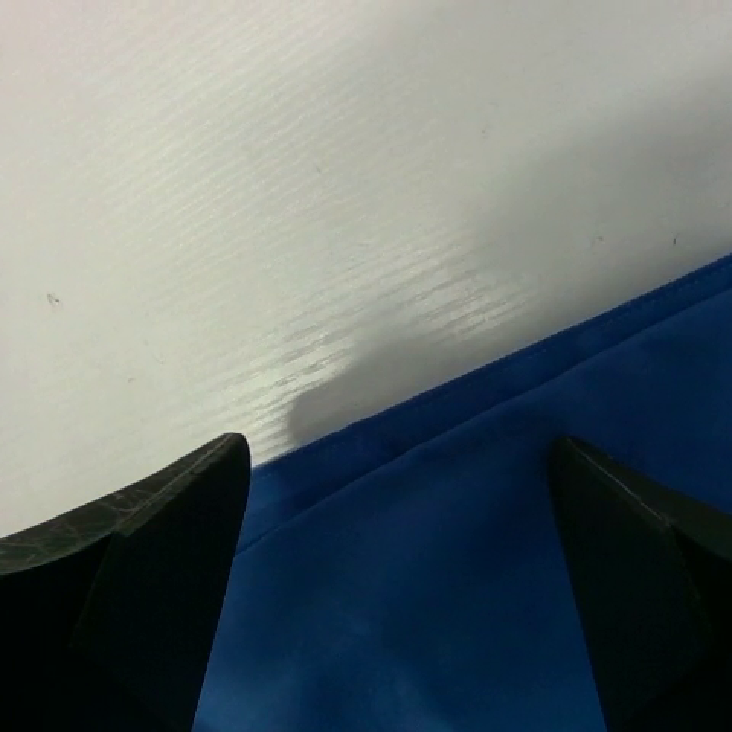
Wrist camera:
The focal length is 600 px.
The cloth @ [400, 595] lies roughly 3.9 cm from the fingertips.
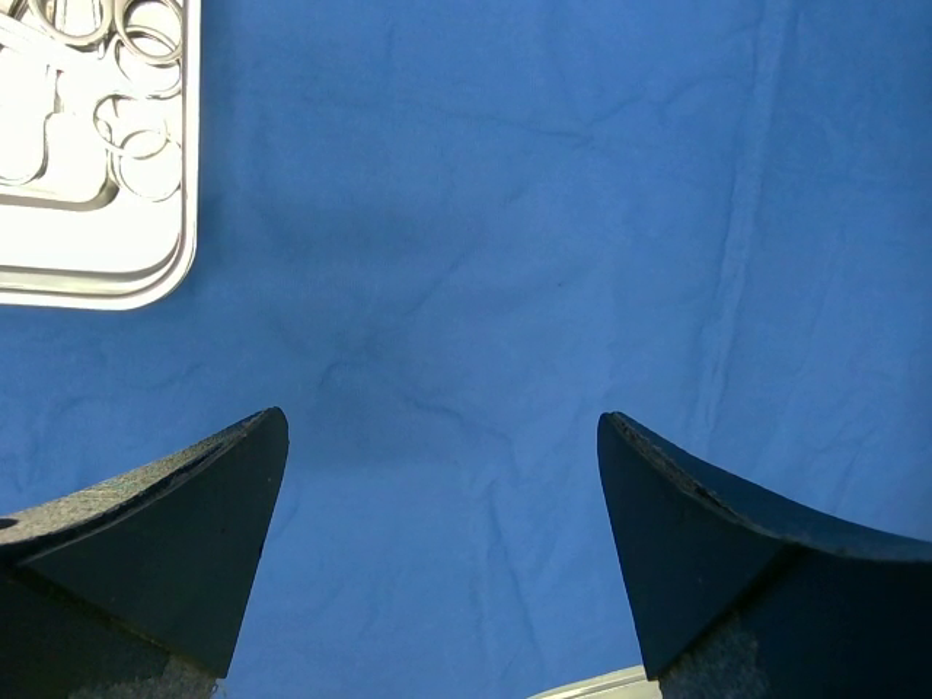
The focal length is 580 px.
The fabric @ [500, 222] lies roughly 18.1 cm from the fingertips.
